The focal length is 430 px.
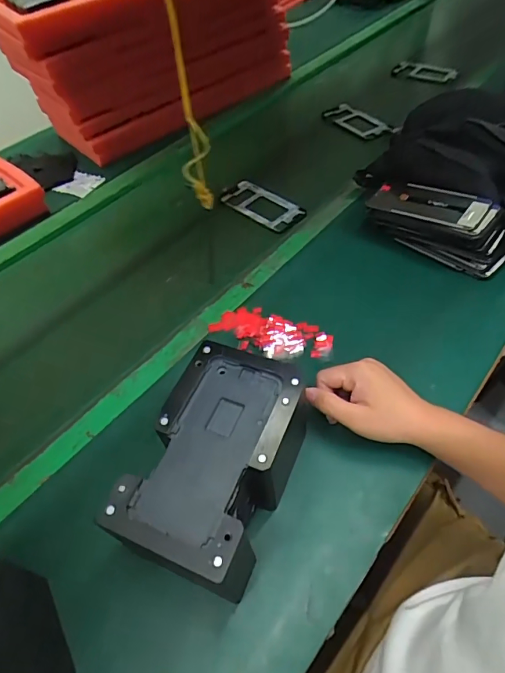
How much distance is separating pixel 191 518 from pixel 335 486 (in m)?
0.17

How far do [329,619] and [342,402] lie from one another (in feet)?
0.62

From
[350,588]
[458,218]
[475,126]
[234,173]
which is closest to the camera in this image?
[350,588]

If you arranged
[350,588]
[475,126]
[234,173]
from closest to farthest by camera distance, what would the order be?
[350,588], [475,126], [234,173]

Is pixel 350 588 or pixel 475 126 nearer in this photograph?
pixel 350 588

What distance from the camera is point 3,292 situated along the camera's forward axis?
71.6 centimetres

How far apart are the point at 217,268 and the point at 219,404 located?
0.32 meters

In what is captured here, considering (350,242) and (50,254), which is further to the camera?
(50,254)

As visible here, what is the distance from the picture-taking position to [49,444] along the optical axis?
19.76 inches

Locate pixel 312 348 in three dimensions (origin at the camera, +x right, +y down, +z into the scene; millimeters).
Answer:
(75, 16, 538)

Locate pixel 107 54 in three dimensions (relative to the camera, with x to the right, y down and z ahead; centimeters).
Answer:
(-28.2, -54.7, 83.2)

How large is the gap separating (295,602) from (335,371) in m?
0.21

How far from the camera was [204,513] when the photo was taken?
32.9cm

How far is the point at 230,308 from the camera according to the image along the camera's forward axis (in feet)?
1.95

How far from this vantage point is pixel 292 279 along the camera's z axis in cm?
66.1

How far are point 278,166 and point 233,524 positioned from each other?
36.04 inches

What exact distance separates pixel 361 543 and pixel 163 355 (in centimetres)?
32.0

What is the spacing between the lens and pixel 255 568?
39.2 cm

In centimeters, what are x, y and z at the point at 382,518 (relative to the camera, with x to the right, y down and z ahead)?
(12.5, 17.5, 41.2)

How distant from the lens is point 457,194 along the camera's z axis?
611mm

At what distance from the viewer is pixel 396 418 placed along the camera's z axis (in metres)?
0.42

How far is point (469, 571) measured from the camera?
0.48 m

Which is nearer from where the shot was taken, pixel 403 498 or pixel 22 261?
pixel 403 498
